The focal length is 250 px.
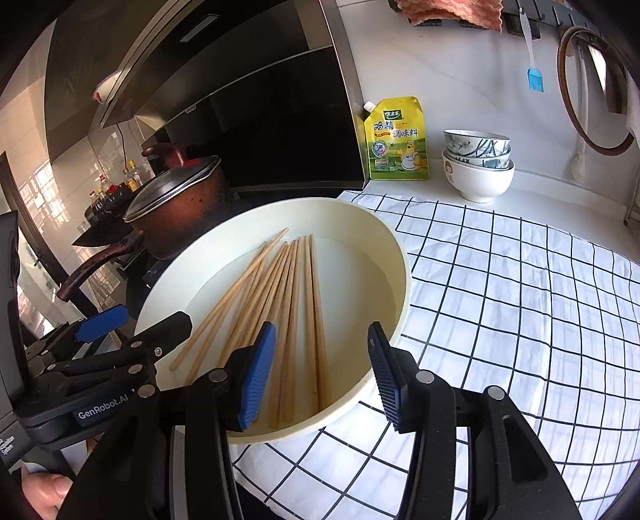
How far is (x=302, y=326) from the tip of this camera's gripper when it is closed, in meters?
0.110

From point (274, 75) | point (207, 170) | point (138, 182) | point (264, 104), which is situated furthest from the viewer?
point (138, 182)

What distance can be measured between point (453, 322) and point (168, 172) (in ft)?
1.491

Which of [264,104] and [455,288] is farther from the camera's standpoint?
[264,104]

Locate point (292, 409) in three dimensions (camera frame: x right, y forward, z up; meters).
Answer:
(-0.023, 0.176, -0.110)

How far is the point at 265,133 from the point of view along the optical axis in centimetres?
48.1

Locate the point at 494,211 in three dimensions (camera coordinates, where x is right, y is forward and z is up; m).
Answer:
(0.262, 0.296, 0.093)

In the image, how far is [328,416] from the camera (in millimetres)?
119

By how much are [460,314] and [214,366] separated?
0.850 feet

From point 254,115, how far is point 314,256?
39.5cm

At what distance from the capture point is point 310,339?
21.9 cm

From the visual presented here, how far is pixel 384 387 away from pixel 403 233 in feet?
0.944

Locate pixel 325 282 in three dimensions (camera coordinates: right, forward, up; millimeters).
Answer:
(4, 271, -10)

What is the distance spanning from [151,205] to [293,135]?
32.6 centimetres

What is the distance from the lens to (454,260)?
10.92 inches

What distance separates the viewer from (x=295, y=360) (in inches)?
8.29

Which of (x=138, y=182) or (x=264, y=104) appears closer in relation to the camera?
(x=264, y=104)

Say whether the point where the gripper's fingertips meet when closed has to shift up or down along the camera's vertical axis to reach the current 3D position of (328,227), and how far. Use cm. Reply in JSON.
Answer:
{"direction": "up", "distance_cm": 9.5}

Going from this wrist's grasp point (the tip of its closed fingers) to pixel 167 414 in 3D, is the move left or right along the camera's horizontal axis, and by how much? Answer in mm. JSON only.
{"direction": "left", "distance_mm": 53}

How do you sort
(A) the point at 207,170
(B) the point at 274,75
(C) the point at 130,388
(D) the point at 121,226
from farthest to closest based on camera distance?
(D) the point at 121,226
(B) the point at 274,75
(A) the point at 207,170
(C) the point at 130,388

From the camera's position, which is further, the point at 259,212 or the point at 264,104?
the point at 264,104

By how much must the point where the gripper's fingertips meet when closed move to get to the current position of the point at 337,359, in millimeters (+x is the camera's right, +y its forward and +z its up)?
(12, 73, -37)

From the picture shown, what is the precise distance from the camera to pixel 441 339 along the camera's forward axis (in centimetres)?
21.3

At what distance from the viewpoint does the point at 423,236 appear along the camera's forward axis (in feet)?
1.053

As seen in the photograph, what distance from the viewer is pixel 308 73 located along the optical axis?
1.116 ft

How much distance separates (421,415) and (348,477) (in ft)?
0.473

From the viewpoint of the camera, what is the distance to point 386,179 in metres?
0.474
